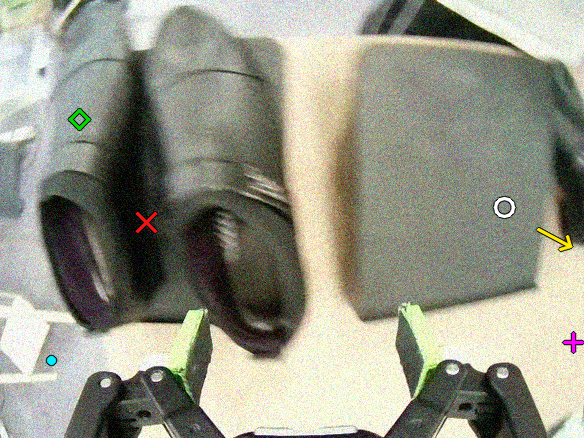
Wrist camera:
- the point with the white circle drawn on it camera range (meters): 0.293
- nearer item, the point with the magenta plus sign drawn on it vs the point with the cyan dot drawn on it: point with the magenta plus sign drawn on it
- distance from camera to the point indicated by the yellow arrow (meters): 0.375
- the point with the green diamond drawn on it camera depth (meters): 0.203
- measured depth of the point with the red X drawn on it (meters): 0.273
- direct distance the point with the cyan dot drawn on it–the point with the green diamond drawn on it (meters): 1.621
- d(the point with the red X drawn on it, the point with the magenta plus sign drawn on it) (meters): 0.587
